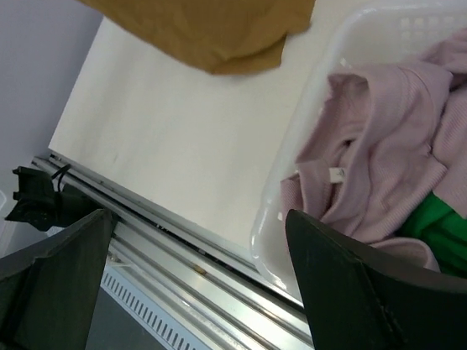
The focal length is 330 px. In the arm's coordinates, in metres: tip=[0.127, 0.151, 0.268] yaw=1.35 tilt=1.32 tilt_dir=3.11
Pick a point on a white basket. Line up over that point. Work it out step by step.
White basket: pixel (387, 30)
Where the gripper would land: (349, 264)
Error right in the picture ≈ 0.088 m
Error up in the picture ≈ 0.184 m
Picture right, in the arm's axes = (cos(yaw), sin(yaw)) = (cos(1.35), sin(1.35)) = (0.219, 0.976)
Picture up, in the arm's axes = (-sin(yaw), cos(yaw)) = (-0.976, 0.219)
Move = error right * picture right + error up * picture up = 0.088 * (0.219, 0.976) + 0.184 * (-0.976, 0.219) = (-0.160, 0.126) m
Goal = tip + move = (0.127, 0.151) + (-0.160, 0.126) = (-0.033, 0.277) m
Length of the move = sqrt((-0.160)^2 + 0.126^2) = 0.204 m
Lined up to begin with (within 0.02 m)? 0.204 >= 0.02, so no
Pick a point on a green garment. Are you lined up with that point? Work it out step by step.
Green garment: pixel (434, 223)
Where the gripper would land: (349, 264)
Error right in the picture ≈ 0.083 m
Error up in the picture ≈ 0.012 m
Picture right, in the arm's axes = (cos(yaw), sin(yaw)) = (cos(1.35), sin(1.35)) = (0.219, 0.976)
Picture up, in the arm's axes = (-sin(yaw), cos(yaw)) = (-0.976, 0.219)
Move = error right * picture right + error up * picture up = 0.083 * (0.219, 0.976) + 0.012 * (-0.976, 0.219) = (0.006, 0.084) m
Goal = tip + move = (0.127, 0.151) + (0.006, 0.084) = (0.133, 0.235) m
Length of the move = sqrt(0.006^2 + 0.084^2) = 0.084 m
Lined up (within 0.02 m)? 0.084 >= 0.02, so no
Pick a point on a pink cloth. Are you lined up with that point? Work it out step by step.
Pink cloth: pixel (380, 127)
Where the gripper would land: (349, 264)
Error right in the picture ≈ 0.069 m
Error up in the picture ≈ 0.072 m
Picture right, in the arm's axes = (cos(yaw), sin(yaw)) = (cos(1.35), sin(1.35)) = (0.219, 0.976)
Picture up, in the arm's axes = (-sin(yaw), cos(yaw)) = (-0.976, 0.219)
Move = error right * picture right + error up * picture up = 0.069 * (0.219, 0.976) + 0.072 * (-0.976, 0.219) = (-0.055, 0.083) m
Goal = tip + move = (0.127, 0.151) + (-0.055, 0.083) = (0.072, 0.234) m
Length of the move = sqrt((-0.055)^2 + 0.083^2) = 0.100 m
Lined up (within 0.02 m)? 0.100 >= 0.02, so no
